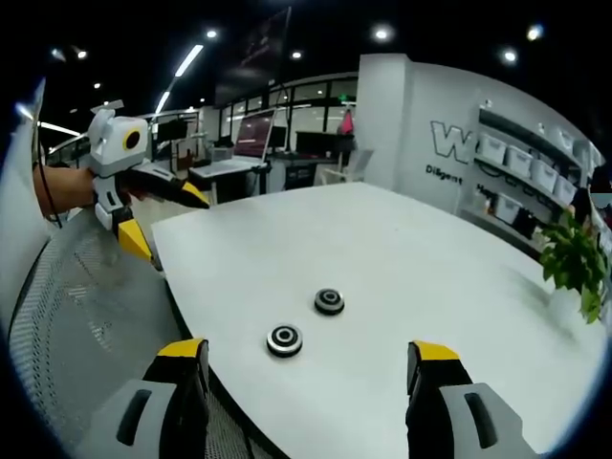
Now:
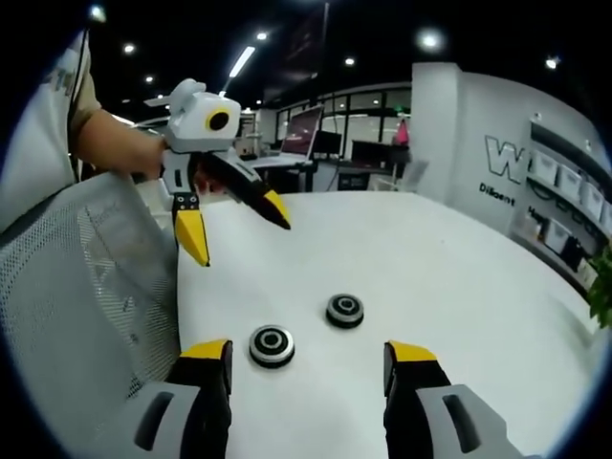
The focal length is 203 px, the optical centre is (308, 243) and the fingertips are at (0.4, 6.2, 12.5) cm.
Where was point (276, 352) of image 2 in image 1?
[288, 345]
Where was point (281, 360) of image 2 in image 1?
[292, 350]
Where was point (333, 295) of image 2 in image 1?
[318, 291]
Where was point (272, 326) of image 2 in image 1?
[283, 324]
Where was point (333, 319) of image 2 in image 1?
[321, 309]
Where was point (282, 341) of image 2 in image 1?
[293, 336]
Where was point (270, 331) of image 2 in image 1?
[282, 328]
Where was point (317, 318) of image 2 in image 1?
[308, 310]
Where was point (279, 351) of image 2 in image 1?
[291, 344]
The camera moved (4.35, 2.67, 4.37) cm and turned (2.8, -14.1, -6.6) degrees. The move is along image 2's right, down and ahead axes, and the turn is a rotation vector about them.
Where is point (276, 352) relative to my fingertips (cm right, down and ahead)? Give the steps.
Same point in image 1: (288, 345)
Lens distortion: large, but it has little effect on this depth
With the camera's turn undone = (288, 345) rotated by (-2.8, 14.1, 6.6) degrees = (326, 357)
Shift in x = 326 − 276 = 50 px
Pixels from centre = 326 − 308 = 18 px
Depth = (focal length × move right − pixels from centre × move ahead) ÷ shift = (203 × 4.35 − 18 × 4.37) ÷ 50 = (883.05 − 78.66) ÷ 50 = 804.39 ÷ 50 = 16.1 cm
Right of the camera ≈ -2.9 cm
Down from the camera ≈ 9.8 cm
From the fingertips = (right, down, depth) − fingertips = (-2.9, 9.8, 16.1) − (0.4, 6.2, 12.5) = (-3.3, 3.6, 3.6) cm
Would the fingertips close on that exact spot? no
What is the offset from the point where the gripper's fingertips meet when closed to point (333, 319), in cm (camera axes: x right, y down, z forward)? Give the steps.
Same point in image 1: (321, 309)
Lens distortion: small
With the camera's turn undone = (321, 309) rotated by (-2.8, 14.1, 6.6) degrees = (365, 327)
Shift in x = 365 − 333 = 32 px
Pixels from centre = 365 − 308 = 57 px
Depth = (focal length × move right − pixels from centre × move ahead) ÷ shift = (203 × 4.35 − 57 × 4.37) ÷ 32 = (883.05 − 249.09) ÷ 32 = 633.96 ÷ 32 = 19.8 cm
Right of the camera ≈ 2.6 cm
Down from the camera ≈ 7.9 cm
From the fingertips = (right, down, depth) − fingertips = (2.6, 7.9, 19.8) − (0.4, 6.2, 12.5) = (2.2, 1.7, 7.3) cm
Would the fingertips close on that exact spot? no
